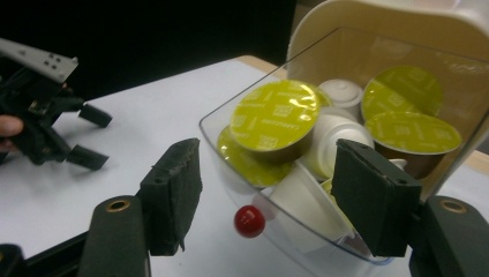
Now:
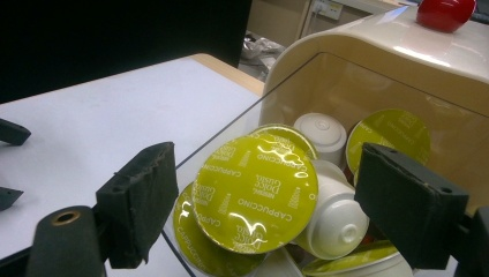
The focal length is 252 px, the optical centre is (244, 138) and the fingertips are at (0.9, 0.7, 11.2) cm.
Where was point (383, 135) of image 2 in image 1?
[394, 89]
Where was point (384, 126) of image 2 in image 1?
[395, 81]
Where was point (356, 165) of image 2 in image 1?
[370, 116]
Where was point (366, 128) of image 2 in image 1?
[378, 84]
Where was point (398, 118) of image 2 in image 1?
[408, 73]
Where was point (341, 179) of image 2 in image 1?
[350, 118]
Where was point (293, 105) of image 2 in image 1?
[317, 74]
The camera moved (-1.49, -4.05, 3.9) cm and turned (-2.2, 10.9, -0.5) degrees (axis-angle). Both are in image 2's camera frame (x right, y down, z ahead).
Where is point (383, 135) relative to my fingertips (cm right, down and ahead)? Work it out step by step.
In image 1: (394, 89)
Lens distortion: small
Corrected for the turn = (394, 89) rotated by (2.2, -10.9, 0.5) degrees = (336, 85)
Shift in y = 85 - 135 = -50 px
Pixels from centre = 85 - 138 = -53 px
Depth = (focal length * move down - pixels from centre * move ahead) / shift = (252 * (-4.05) - (-53) * 3.9) / (-50) = (-1020.6 - (-206.7)) / (-50) = -813.9 / (-50) = 16.3 cm
Right of the camera = (x - centre x) * depth / focal length = (383 - 244) * 16.3 / 252 = 9.0 cm
Down from the camera = (y - centre y) * depth / focal length = (135 - 138) * 16.3 / 252 = -0.2 cm
Offset = (right, down, depth) - fingertips = (9.0, -0.2, 16.3) - (0.9, 0.7, 11.2) = (8.1, -0.9, 5.1) cm
Would closing now pinch that exact spot? no
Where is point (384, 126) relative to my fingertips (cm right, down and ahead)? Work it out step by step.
In image 1: (395, 81)
Lens distortion: small
Corrected for the turn = (395, 81) rotated by (2.2, -10.9, 0.5) degrees = (337, 77)
Shift in y = 77 - 126 = -49 px
Pixels from centre = 77 - 138 = -61 px
Depth = (focal length * move down - pixels from centre * move ahead) / shift = (252 * (-4.05) - (-61) * 3.9) / (-49) = (-1020.6 - (-237.9)) / (-49) = -782.7 / (-49) = 16.0 cm
Right of the camera = (x - centre x) * depth / focal length = (384 - 244) * 16.0 / 252 = 8.9 cm
Down from the camera = (y - centre y) * depth / focal length = (126 - 138) * 16.0 / 252 = -0.8 cm
Offset = (right, down, depth) - fingertips = (8.9, -0.8, 16.0) - (0.9, 0.7, 11.2) = (8.0, -1.5, 4.8) cm
Would closing now pinch that exact spot? no
